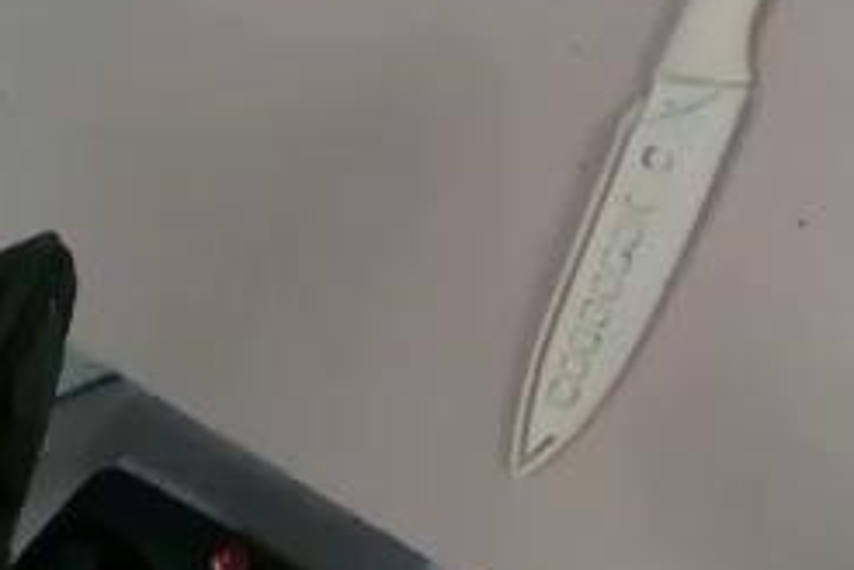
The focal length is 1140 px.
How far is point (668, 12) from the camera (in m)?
0.276
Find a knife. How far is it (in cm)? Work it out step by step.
Location: (671, 140)
Edge pixels: (651, 94), (734, 128)
Apparent size = sqrt((734 - 651)^2 + (128 - 94)^2) = 90 px
Actual size: about 2.1 cm
Depth = focal length * actual size / apparent size = 1140 * 2.1 / 90 = 26.6 cm
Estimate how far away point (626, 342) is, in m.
0.272
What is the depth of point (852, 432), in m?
0.262
